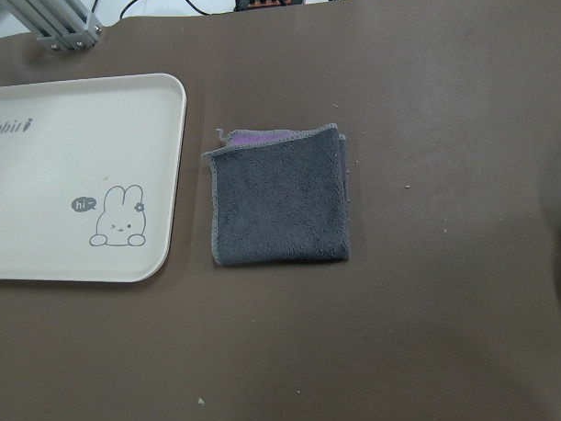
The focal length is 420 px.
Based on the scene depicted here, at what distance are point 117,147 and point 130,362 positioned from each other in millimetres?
217

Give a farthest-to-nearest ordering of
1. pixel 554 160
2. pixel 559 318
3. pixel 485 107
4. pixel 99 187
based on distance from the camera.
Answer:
pixel 99 187 > pixel 485 107 > pixel 554 160 > pixel 559 318

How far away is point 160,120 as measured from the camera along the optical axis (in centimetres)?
44.6

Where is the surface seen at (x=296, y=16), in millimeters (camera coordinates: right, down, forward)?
(17, -208, 455)

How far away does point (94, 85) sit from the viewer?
475 millimetres

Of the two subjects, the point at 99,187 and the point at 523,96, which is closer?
the point at 523,96

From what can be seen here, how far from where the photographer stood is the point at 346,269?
36.6cm

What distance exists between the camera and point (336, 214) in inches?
14.56

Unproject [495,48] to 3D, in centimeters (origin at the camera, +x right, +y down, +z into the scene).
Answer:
(20.3, -15.3, 40.0)

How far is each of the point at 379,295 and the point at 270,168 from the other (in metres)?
0.150

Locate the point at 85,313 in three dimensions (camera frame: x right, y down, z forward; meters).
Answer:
(-0.184, 0.097, 0.400)

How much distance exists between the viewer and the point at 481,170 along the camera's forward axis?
1.210 ft

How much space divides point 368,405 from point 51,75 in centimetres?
48.5

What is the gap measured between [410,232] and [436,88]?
14.2 cm

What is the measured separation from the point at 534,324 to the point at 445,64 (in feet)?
0.796

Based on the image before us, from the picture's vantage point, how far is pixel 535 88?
381 mm

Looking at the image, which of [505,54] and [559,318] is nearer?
[559,318]

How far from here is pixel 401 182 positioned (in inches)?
14.93

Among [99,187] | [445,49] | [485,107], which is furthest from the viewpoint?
[99,187]

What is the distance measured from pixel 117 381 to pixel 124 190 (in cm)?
18.1

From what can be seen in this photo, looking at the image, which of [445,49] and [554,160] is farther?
[445,49]

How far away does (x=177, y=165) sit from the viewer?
1.362ft

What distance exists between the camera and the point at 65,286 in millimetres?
413
